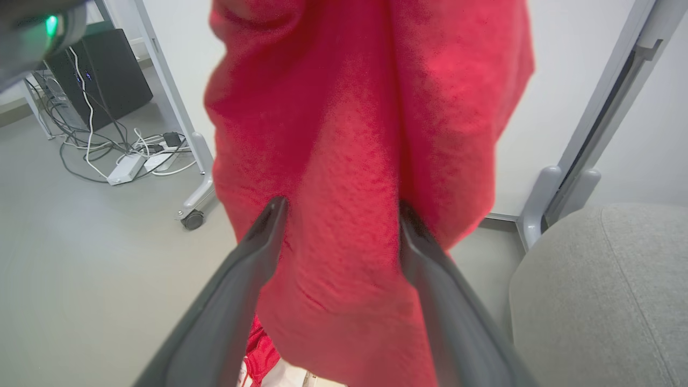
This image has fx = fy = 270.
Tell me the distance between the camera and the spot at pixel column 621, row 231. I need it in cm. Approximately 29.7 centimetres.
Estimate how far the spot at pixel column 290, row 373 lies from the spot at pixel column 621, row 231 in the physical scene. I need it in cm. Approximately 55.5 centimetres.
How far from the camera would you say the spot at pixel column 614, row 102 is, in cm? Approximately 45.6 centimetres.
What's the camera depth reading for the spot at pixel column 59, row 251, in cm? Approximately 77.0 centimetres.
Tell me the distance between the spot at pixel column 395, row 76 and the spot at pixel column 614, row 102. I need it in cm. Approximately 63.1 centimetres.
depth check: the spot at pixel column 290, row 373 beyond the spot at pixel column 61, row 212? Yes or no? No.
Looking at this photo, is the spot at pixel column 632, row 151 or the spot at pixel column 395, row 76 farther from where the picture was taken? The spot at pixel column 632, row 151.
Not the pixel distance, the real one: how far is the spot at pixel column 632, row 151 from the spot at pixel column 59, row 251, in cm? Approximately 151.3 centimetres.
